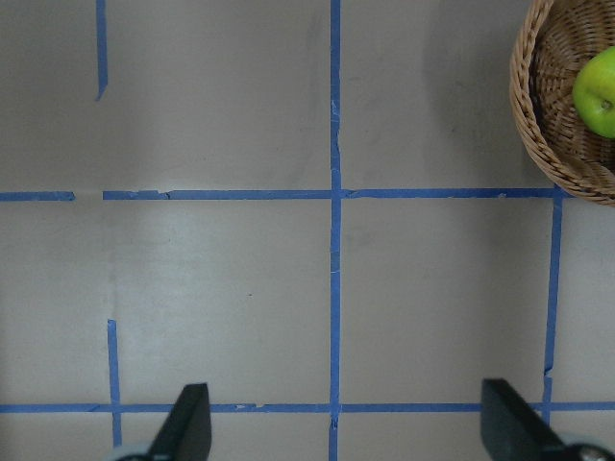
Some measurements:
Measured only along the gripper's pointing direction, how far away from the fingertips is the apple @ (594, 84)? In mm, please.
252 mm or so.
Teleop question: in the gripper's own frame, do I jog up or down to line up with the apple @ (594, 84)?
In the tool frame, pointing straight at the apple @ (594, 84) requires the gripper to move up.
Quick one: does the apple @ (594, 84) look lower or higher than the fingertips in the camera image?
The apple @ (594, 84) is higher in the camera image.
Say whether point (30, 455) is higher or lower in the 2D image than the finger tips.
In the 2D image, point (30, 455) appears lower than the finger tips.
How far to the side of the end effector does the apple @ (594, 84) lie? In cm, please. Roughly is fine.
24 cm to the right to line up with the apple @ (594, 84).
